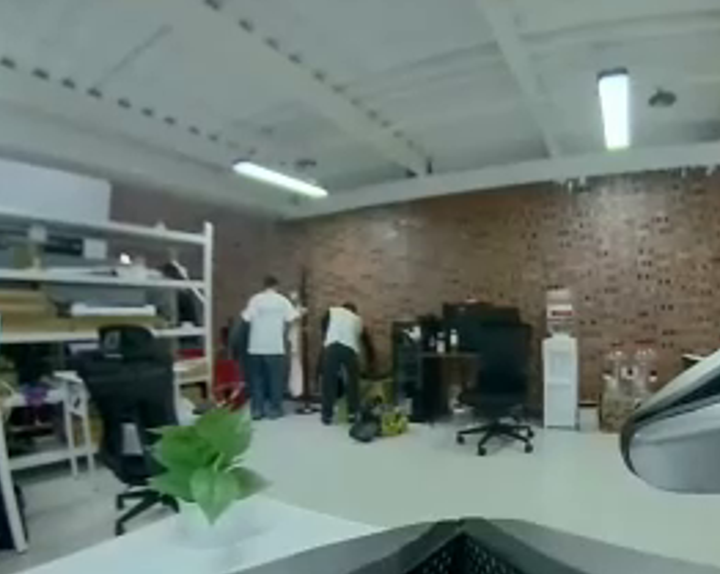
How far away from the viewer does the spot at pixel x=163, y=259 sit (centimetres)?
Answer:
423.5
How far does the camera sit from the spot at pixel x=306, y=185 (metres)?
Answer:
4.398
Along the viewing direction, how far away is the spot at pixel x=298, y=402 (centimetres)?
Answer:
497.2
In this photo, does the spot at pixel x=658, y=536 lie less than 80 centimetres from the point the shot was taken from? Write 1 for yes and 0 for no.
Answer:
0
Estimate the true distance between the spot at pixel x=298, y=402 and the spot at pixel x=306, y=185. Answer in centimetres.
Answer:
250.5
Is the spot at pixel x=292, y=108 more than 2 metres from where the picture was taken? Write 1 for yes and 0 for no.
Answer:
1
